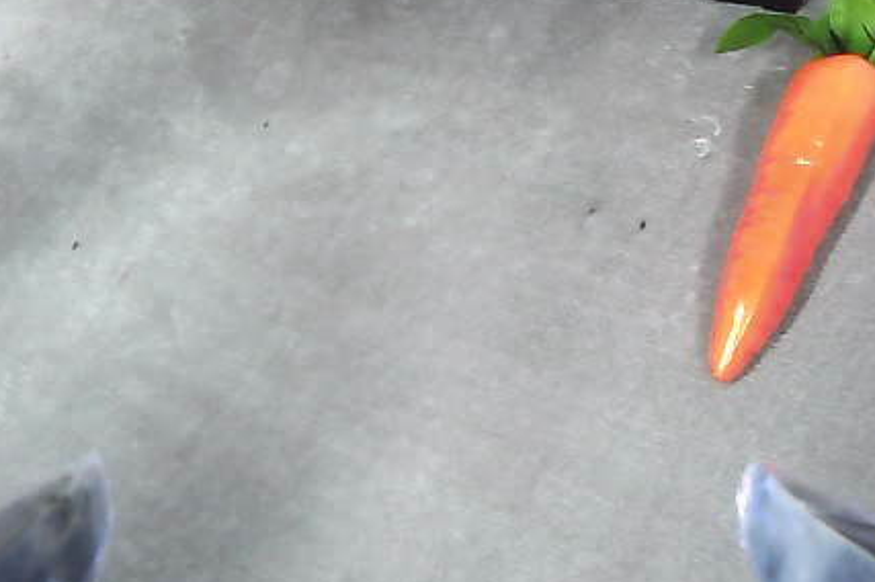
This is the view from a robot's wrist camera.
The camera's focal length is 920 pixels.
Prompt: Find the left/right offset of the carrot located at (x=863, y=39) relative to the tips of the gripper.
[A] 180 millimetres to the right
[B] 180 millimetres to the left
Response: [A] 180 millimetres to the right

Prompt: What's the vertical misalignment between the gripper heading and the carrot located at (x=863, y=39), seen in the wrist cam?
[A] 38 millimetres up
[B] 38 millimetres down
Response: [A] 38 millimetres up

Prompt: Guess how far the carrot located at (x=863, y=39) is from the lens.
[A] 1650 millimetres
[B] 387 millimetres
[C] 3408 millimetres
[D] 799 millimetres
Response: [B] 387 millimetres

